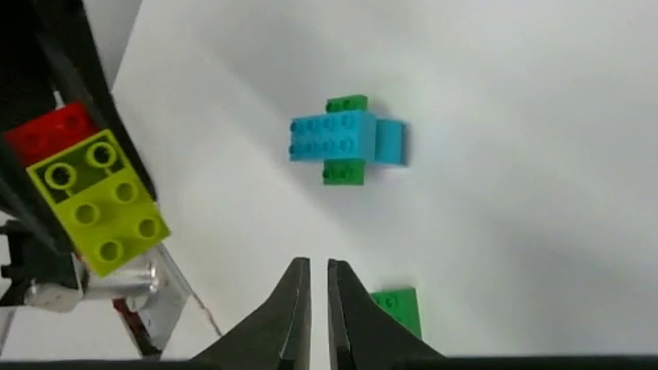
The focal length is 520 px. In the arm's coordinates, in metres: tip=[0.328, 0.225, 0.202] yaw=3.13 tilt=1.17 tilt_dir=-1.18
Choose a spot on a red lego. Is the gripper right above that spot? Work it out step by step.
Red lego: at (53, 132)
Where the gripper would land: (568, 270)
Gap right in the image ≈ -0.106 m
Gap up in the image ≈ 0.054 m
Image right, in the arm's axes = (cos(yaw), sin(yaw)) = (cos(3.13), sin(3.13)) = (-1.000, 0.012)
Image up, in the arm's axes = (-sin(yaw), cos(yaw)) = (-0.012, -1.000)
Move = gap right × image right + gap up × image up = -0.106 × (-1.000, 0.012) + 0.054 × (-0.012, -1.000) = (0.105, -0.055) m
Goal = tip + move = (0.328, 0.225) + (0.105, -0.055) = (0.433, 0.170) m
Distance to move = √(0.105² + (-0.055)²) = 0.119 m
Lined up (within 0.02 m)? 0.119 ≥ 0.02, so no
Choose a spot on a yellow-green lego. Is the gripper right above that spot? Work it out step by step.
Yellow-green lego: at (88, 182)
Where the gripper would land: (568, 270)
Gap right in the image ≈ -0.089 m
Gap up in the image ≈ 0.033 m
Image right, in the arm's axes = (cos(yaw), sin(yaw)) = (cos(3.13), sin(3.13)) = (-1.000, 0.012)
Image up, in the arm's axes = (-sin(yaw), cos(yaw)) = (-0.012, -1.000)
Move = gap right × image right + gap up × image up = -0.089 × (-1.000, 0.012) + 0.033 × (-0.012, -1.000) = (0.089, -0.034) m
Goal = tip + move = (0.328, 0.225) + (0.089, -0.034) = (0.417, 0.191) m
Distance to move = √(0.089² + (-0.034)²) = 0.095 m
Lined up (within 0.02 m)? 0.095 ≥ 0.02, so no
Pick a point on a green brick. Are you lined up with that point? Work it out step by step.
Green brick: at (346, 103)
Where the gripper would land: (568, 270)
Gap right in the image ≈ -0.122 m
Gap up in the image ≈ 0.119 m
Image right, in the arm's axes = (cos(yaw), sin(yaw)) = (cos(3.13), sin(3.13)) = (-1.000, 0.012)
Image up, in the arm's axes = (-sin(yaw), cos(yaw)) = (-0.012, -1.000)
Move = gap right × image right + gap up × image up = -0.122 × (-1.000, 0.012) + 0.119 × (-0.012, -1.000) = (0.121, -0.120) m
Goal = tip + move = (0.328, 0.225) + (0.121, -0.120) = (0.449, 0.105) m
Distance to move = √(0.121² + (-0.120)²) = 0.170 m
Lined up (within 0.02 m)? 0.170 ≥ 0.02, so no
